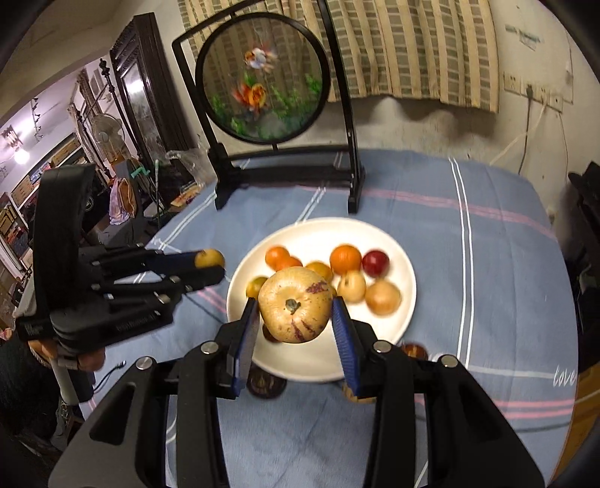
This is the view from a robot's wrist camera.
<question>The spot at pixel (452, 332) closer than the spot at pixel (268, 160)? Reply YES or NO.</question>
<answer>YES.</answer>
<question>Estimate the distance between the camera and the spot at pixel (230, 84). A rough figure will do.</question>
<answer>Roughly 0.38 m.</answer>
<question>Can you estimate how far the spot at pixel (129, 358) is from the spot at pixel (268, 160)? A rough figure will do.</question>
<answer>Roughly 0.65 m.</answer>
